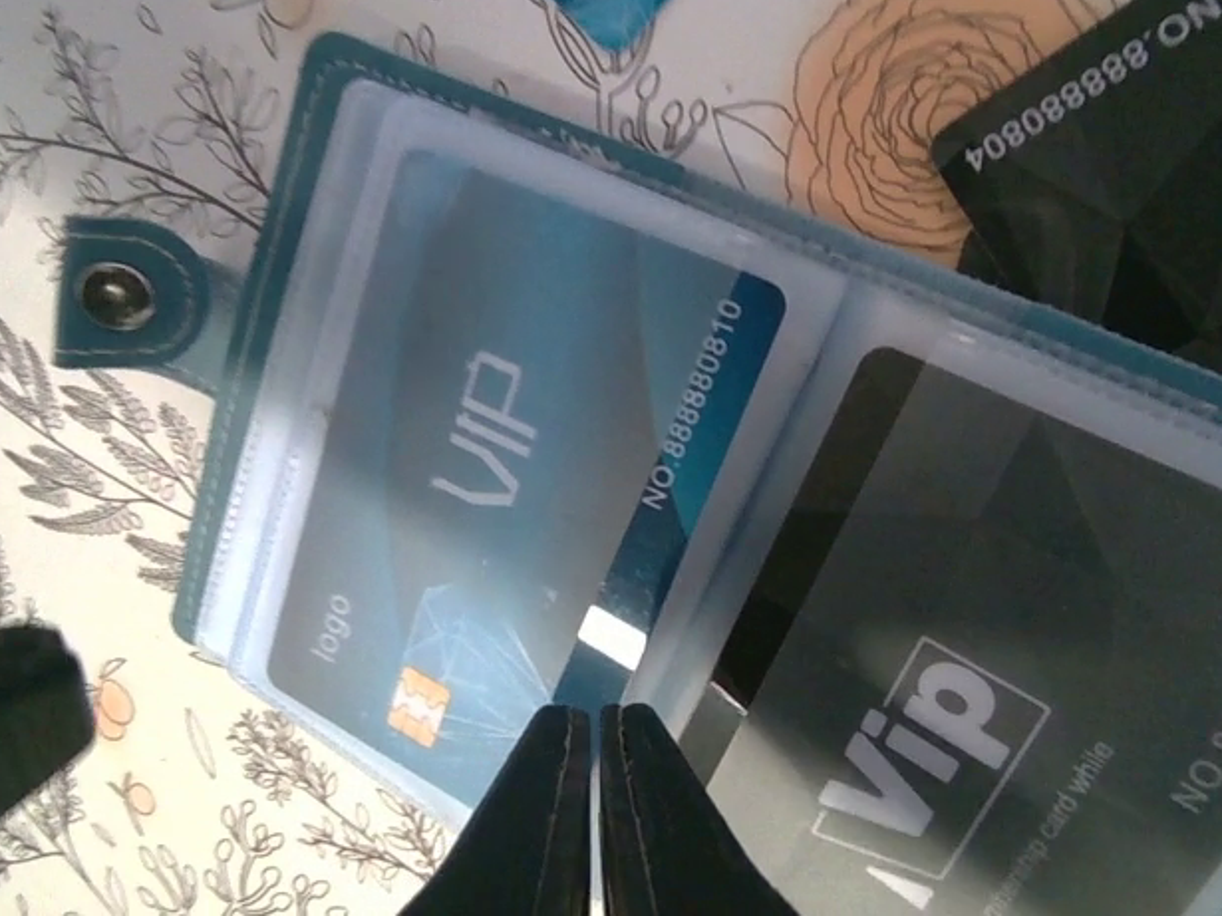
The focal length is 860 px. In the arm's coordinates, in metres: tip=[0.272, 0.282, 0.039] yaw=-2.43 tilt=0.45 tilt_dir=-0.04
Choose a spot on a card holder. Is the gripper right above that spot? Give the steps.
Card holder: at (535, 348)
Spot straight below the gripper: (654, 687)
Error right in the image ~ -0.015 m
Error up in the image ~ 0.044 m
Image right, in the arm's axes = (cos(yaw), sin(yaw)) = (cos(-2.43), sin(-2.43)) = (-0.757, -0.653)
Image up, in the arm's axes = (-sin(yaw), cos(yaw)) = (0.653, -0.757)
Move = error right * image right + error up * image up = -0.015 * (-0.757, -0.653) + 0.044 * (0.653, -0.757) = (0.040, -0.024) m
Goal = tip + move = (0.272, 0.282) + (0.040, -0.024) = (0.312, 0.258) m
Distance to move = sqrt(0.040**2 + (-0.024)**2) = 0.047 m
Lined up (within 0.02 m)? 0.047 >= 0.02, so no
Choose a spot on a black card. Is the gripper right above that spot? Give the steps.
Black card: at (1185, 175)
Spot straight below the gripper: (654, 687)
Error right in the image ~ 0.057 m
Error up in the image ~ 0.063 m
Image right, in the arm's axes = (cos(yaw), sin(yaw)) = (cos(-2.43), sin(-2.43)) = (-0.757, -0.653)
Image up, in the arm's axes = (-sin(yaw), cos(yaw)) = (0.653, -0.757)
Move = error right * image right + error up * image up = 0.057 * (-0.757, -0.653) + 0.063 * (0.653, -0.757) = (-0.002, -0.085) m
Goal = tip + move = (0.272, 0.282) + (-0.002, -0.085) = (0.270, 0.197) m
Distance to move = sqrt((-0.002)**2 + (-0.085)**2) = 0.085 m
Lined up (within 0.02 m)? 0.085 >= 0.02, so no
